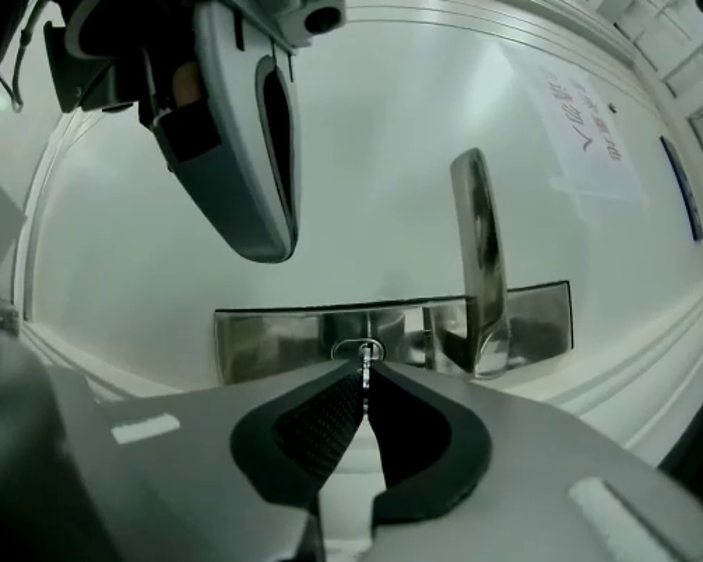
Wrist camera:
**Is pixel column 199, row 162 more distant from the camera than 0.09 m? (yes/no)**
no

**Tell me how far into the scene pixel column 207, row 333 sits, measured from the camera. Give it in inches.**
7.0 in

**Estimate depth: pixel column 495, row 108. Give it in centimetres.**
16.0 cm

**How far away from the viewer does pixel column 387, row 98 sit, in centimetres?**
17.5 cm

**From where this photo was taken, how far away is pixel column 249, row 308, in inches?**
6.9 in

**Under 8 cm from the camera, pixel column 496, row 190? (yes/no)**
no

